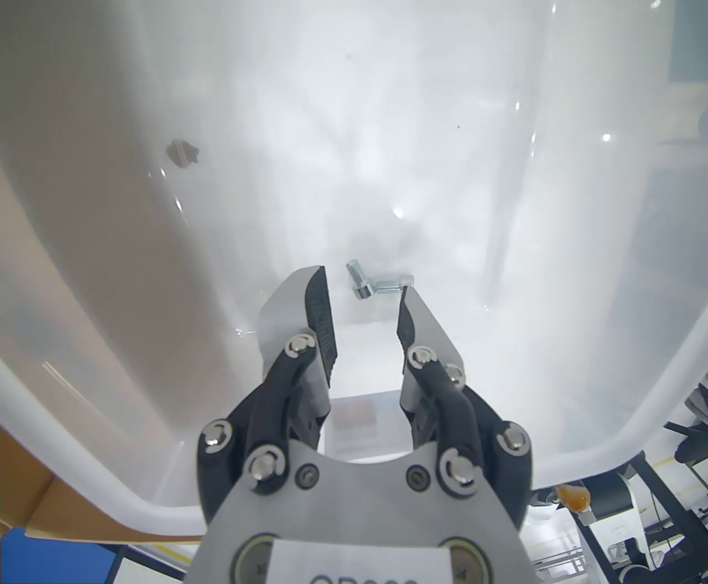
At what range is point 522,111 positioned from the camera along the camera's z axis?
12.5 cm

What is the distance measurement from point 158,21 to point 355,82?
84mm

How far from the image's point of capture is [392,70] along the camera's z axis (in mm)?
112

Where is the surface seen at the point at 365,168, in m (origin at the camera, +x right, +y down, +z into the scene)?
(0.010, -0.064, 0.134)

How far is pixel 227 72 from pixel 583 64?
0.170 m

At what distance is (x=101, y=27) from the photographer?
0.085 m

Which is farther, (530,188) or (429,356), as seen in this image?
(530,188)

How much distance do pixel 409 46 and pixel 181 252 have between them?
14.7 centimetres

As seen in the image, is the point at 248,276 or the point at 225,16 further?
the point at 248,276

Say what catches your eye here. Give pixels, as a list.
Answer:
- clear bin (67,447)

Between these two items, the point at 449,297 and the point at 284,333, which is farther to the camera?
the point at 449,297

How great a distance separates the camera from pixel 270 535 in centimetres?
5.1

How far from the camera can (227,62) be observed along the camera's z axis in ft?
0.346

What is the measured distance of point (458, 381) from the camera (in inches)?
3.37

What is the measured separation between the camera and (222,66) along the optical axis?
4.17 inches

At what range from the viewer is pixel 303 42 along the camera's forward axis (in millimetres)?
105

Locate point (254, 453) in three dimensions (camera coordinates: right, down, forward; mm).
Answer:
(-22, 37, 61)

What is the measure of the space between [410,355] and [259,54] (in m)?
0.136
